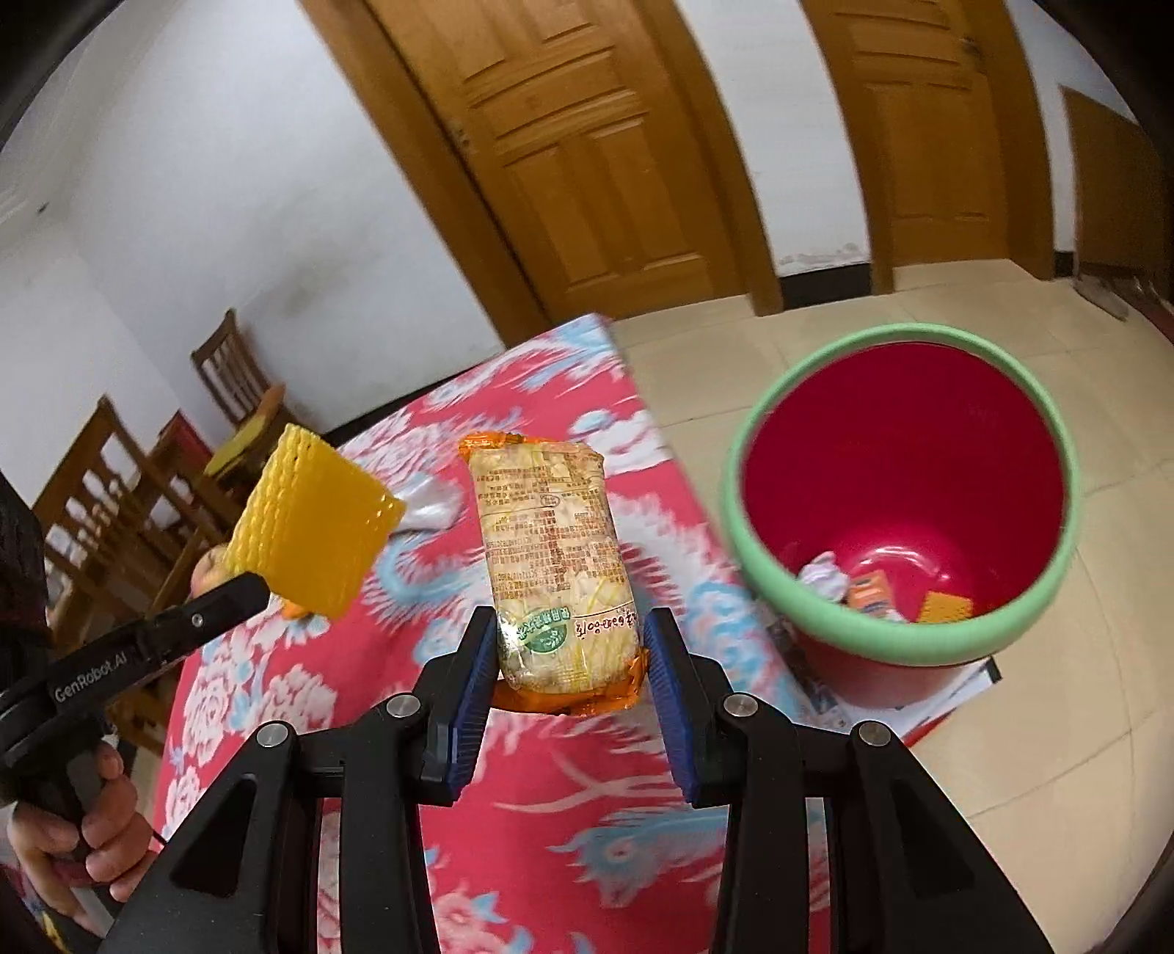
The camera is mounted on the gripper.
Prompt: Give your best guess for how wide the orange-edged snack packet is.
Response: roughly 3.8 centimeters

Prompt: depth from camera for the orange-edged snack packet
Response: The orange-edged snack packet sits about 12.4 centimeters away.

